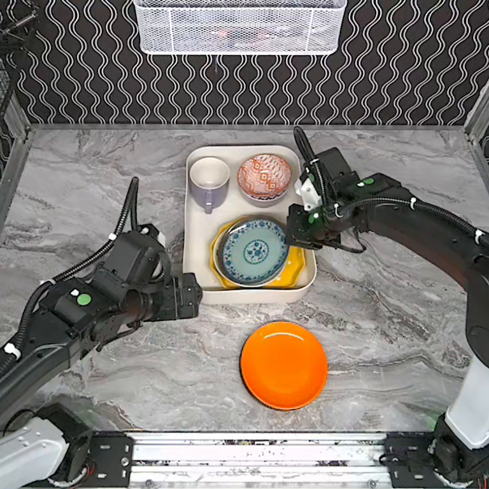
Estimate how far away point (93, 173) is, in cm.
113.5
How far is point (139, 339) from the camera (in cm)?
88.7
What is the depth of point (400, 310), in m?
0.92
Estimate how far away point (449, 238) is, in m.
0.55
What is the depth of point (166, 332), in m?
0.90
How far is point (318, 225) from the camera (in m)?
0.79
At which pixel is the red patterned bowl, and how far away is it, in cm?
(265, 179), 107.3 cm
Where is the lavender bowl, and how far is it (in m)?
(258, 191), 1.061 m
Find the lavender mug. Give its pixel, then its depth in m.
(209, 179), 1.076 m
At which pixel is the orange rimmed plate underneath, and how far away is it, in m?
(281, 354), 0.853 m
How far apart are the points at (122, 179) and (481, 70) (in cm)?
88.9
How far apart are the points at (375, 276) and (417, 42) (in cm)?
53.6
